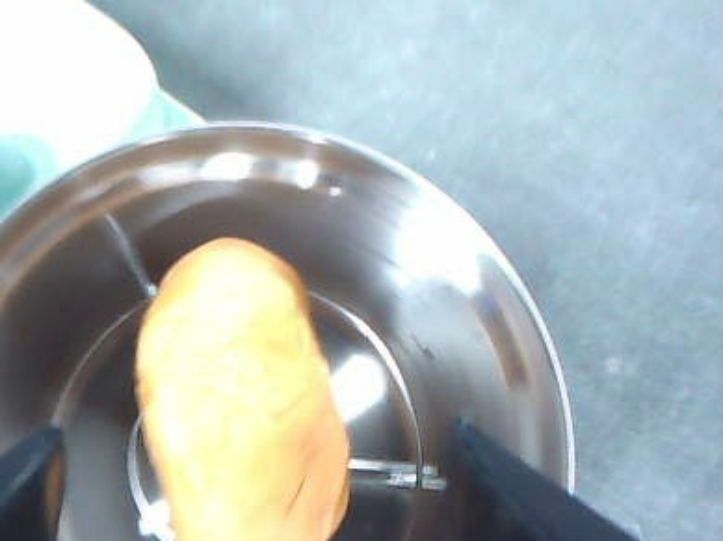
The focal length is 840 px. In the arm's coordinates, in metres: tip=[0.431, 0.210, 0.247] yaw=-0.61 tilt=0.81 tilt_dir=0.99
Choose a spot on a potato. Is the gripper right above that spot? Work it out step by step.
Potato: at (244, 430)
Where the gripper would land: (260, 520)
Offset right in the image ≈ -0.004 m
Offset up in the image ≈ 0.019 m
Image right, in the arm's axes = (cos(yaw), sin(yaw)) = (cos(-0.61), sin(-0.61)) = (0.820, -0.573)
Image up, in the arm's axes = (-sin(yaw), cos(yaw)) = (0.573, 0.820)
Move = offset right · image right + offset up · image up = -0.004 · (0.820, -0.573) + 0.019 · (0.573, 0.820) = (0.008, 0.018) m
Target = tip + move = (0.431, 0.210) + (0.008, 0.018) = (0.439, 0.228) m
Distance to move = √(0.008² + 0.018²) = 0.01970 m
Lined up (within 0.02 m)? 0.01970 < 0.02, so yes
